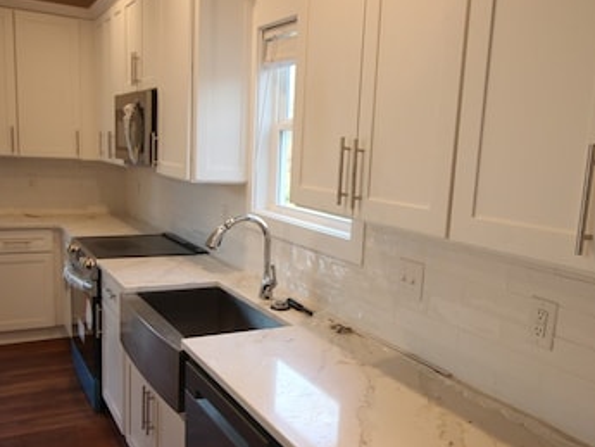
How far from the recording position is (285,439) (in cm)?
125

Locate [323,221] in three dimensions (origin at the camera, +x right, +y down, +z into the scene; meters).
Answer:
(0.11, 0.00, 2.39)

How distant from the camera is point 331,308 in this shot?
2178mm

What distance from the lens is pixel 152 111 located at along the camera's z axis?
3.20m

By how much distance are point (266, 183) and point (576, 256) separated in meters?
1.99

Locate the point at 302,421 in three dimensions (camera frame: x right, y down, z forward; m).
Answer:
(0.01, 0.46, 1.31)

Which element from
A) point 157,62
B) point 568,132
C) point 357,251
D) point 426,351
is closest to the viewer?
point 568,132

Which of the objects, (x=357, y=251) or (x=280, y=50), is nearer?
(x=357, y=251)

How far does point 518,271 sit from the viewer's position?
140cm

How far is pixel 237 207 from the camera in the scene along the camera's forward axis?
2983 millimetres

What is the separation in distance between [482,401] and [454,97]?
2.56 feet

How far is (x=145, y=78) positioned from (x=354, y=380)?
239 cm

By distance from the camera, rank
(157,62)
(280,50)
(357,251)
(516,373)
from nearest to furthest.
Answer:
(516,373)
(357,251)
(280,50)
(157,62)

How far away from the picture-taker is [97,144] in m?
4.53

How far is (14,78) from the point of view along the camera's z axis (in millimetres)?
4283

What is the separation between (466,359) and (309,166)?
716 mm

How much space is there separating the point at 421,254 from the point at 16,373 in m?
3.06

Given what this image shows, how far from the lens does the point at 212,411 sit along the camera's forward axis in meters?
1.57

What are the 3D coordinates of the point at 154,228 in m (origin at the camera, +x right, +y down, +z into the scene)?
(-1.02, 0.04, 4.22)

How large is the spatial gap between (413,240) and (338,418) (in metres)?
0.64

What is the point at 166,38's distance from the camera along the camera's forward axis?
9.84ft

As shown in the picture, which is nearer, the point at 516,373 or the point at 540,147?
the point at 540,147

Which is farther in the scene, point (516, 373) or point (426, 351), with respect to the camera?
point (426, 351)
